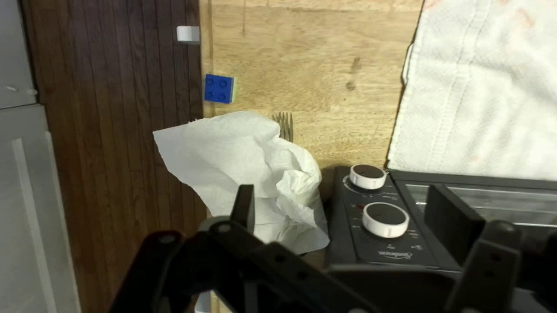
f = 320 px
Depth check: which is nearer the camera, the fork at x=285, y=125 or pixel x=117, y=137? The fork at x=285, y=125 is closest.
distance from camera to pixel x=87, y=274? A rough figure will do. About 1.68 metres.
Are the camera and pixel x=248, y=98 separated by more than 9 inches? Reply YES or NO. YES
